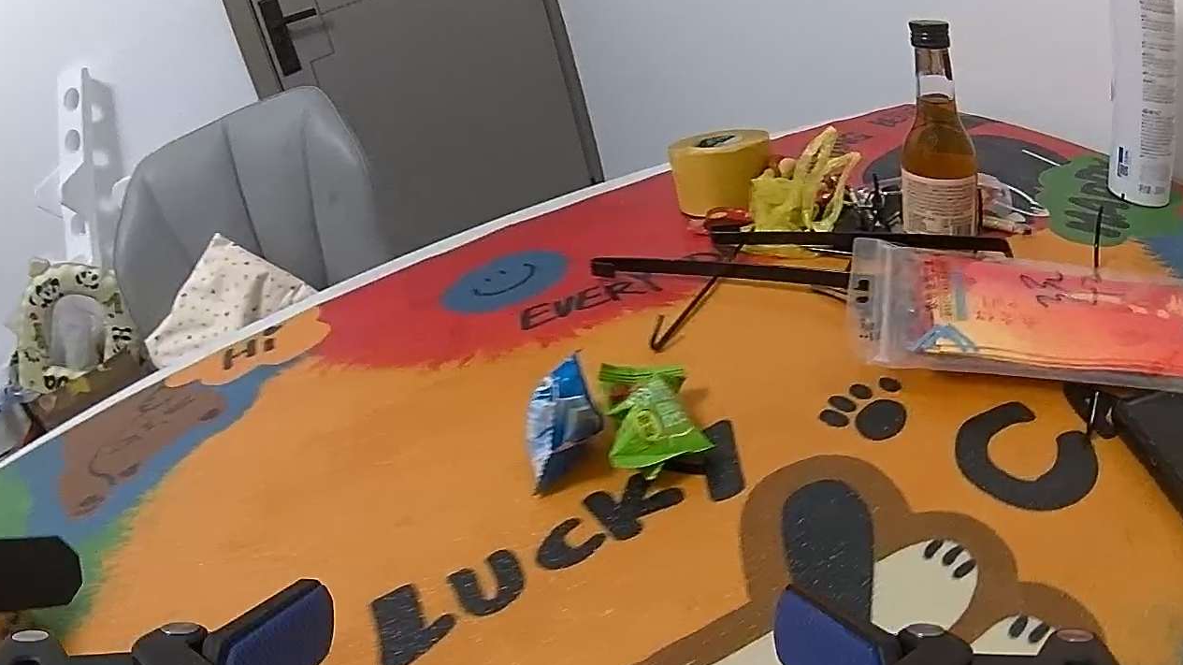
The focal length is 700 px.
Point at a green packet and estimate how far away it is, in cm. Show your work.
Location: (656, 432)
Opposite edges: (610, 461), (682, 409)
Span in the image = sqrt((682 - 610)^2 + (461 - 409)^2) = 89 px
Real span: about 3.9 cm
Distance from the camera = focal length * real span / span in the image = 700 * 3.9 / 89 = 30.7 cm
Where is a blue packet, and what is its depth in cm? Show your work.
Location: (562, 412)
Opposite edges: (527, 429), (601, 415)
Span in the image = sqrt((601 - 527)^2 + (429 - 415)^2) = 75 px
Real span: about 3.4 cm
Distance from the camera = focal length * real span / span in the image = 700 * 3.4 / 75 = 31.7 cm
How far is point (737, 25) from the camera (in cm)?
103.5
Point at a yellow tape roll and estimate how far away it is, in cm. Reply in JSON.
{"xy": [713, 166], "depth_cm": 48.1}
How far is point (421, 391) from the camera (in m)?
0.41
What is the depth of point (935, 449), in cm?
26.6
